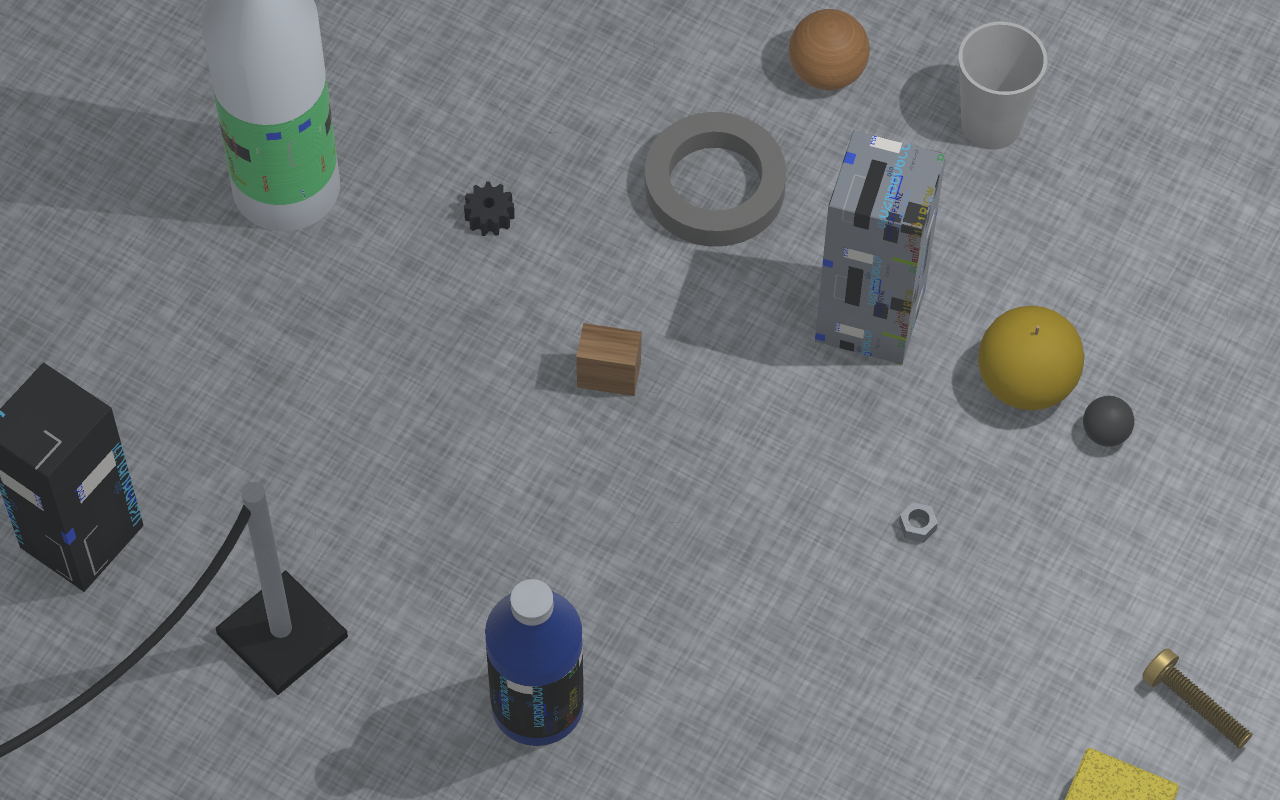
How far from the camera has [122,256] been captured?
107.21 inches

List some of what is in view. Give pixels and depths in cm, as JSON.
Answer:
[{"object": "ball", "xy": [1108, 421], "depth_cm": 261.2}, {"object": "box", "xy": [878, 246], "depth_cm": 253.8}]

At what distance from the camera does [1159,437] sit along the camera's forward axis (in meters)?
2.65

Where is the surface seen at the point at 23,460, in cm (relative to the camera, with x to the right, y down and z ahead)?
(-44.1, 4.3, 241.9)

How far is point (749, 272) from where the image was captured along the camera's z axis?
2.72 m

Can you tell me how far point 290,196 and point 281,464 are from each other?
22.1 centimetres

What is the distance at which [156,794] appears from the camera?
2498 millimetres

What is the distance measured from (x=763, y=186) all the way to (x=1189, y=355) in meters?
0.37

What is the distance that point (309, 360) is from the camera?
267.7cm

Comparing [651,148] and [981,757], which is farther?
[651,148]

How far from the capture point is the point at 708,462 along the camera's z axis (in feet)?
8.64

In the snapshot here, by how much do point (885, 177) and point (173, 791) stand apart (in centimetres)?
69.8

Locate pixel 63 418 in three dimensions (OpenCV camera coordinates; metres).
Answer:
(-0.415, 0.013, 2.435)

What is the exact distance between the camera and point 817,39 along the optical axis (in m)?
2.75

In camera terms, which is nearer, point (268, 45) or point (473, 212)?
point (268, 45)

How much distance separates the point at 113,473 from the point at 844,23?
2.335 ft

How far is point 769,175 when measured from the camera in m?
2.73
